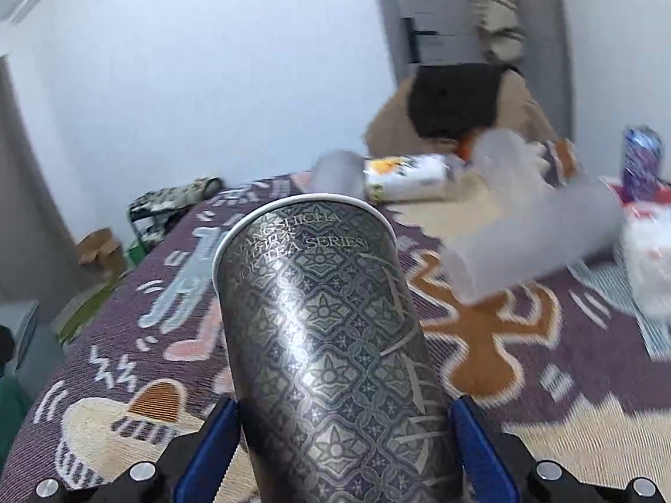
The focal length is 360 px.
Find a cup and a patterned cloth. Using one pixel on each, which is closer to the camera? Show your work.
Cup: at (351, 446), depth ≈ 8.8 cm
Patterned cloth: at (609, 393), depth ≈ 19.6 cm
Compare the depths: 8.8 < 19.6
Answer: cup
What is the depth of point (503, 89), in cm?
73.8
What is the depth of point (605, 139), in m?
1.107
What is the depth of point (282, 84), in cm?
151.6
